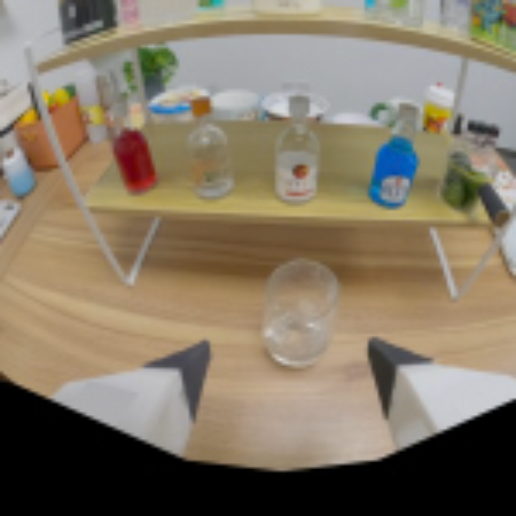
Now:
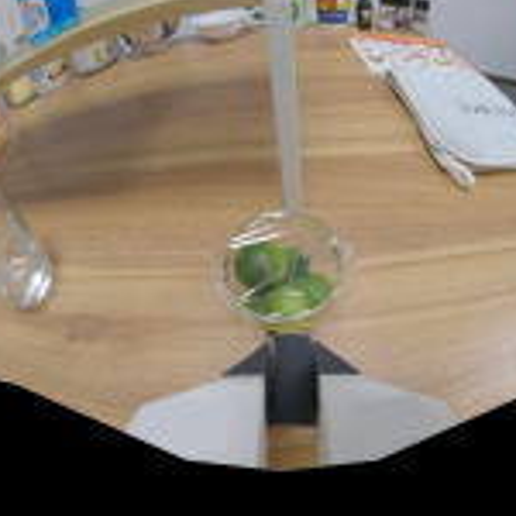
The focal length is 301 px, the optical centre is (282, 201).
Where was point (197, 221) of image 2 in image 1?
[410, 305]
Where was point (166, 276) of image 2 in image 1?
[404, 336]
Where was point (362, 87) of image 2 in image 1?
hidden
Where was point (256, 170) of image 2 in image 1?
[430, 274]
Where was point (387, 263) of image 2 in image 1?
[493, 324]
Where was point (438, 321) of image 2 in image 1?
[512, 348]
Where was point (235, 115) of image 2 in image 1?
[403, 230]
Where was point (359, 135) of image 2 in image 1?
[473, 253]
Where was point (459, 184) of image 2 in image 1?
out of view
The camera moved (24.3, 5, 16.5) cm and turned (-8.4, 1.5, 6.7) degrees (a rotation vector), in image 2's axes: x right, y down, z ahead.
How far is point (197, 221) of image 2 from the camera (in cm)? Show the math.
In image 1: (410, 305)
Lens distortion: too large to triangulate
Estimated depth ≈ 22.4 cm
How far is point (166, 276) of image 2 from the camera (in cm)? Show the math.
In image 1: (404, 336)
Lens distortion: too large to triangulate
Estimated depth ≈ 19.4 cm
